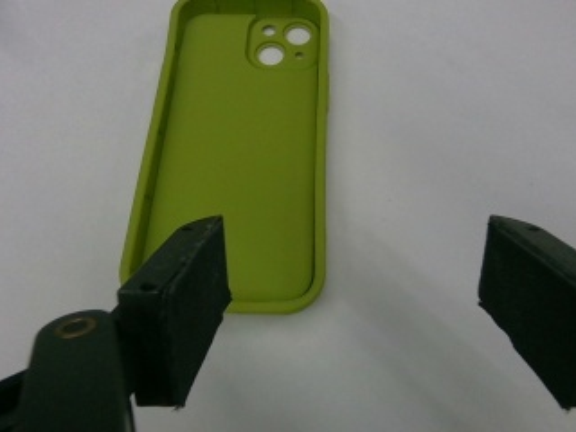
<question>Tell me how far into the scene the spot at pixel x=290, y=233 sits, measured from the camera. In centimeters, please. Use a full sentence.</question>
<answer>The spot at pixel x=290, y=233 appears at a camera distance of 16 cm.</answer>
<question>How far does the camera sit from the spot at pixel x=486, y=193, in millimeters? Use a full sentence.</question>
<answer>The z-distance from the camera to the spot at pixel x=486, y=193 is 164 mm.</answer>
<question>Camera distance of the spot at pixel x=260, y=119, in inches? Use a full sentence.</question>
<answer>The camera sees the spot at pixel x=260, y=119 at a depth of 7 in.</answer>
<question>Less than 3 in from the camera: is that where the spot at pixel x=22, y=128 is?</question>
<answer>Nope.</answer>
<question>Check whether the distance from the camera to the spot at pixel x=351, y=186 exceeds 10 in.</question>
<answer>Nope.</answer>
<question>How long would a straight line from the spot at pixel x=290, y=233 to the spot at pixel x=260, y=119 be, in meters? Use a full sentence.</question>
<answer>The direct distance between the spot at pixel x=290, y=233 and the spot at pixel x=260, y=119 works out to 0.06 m.</answer>
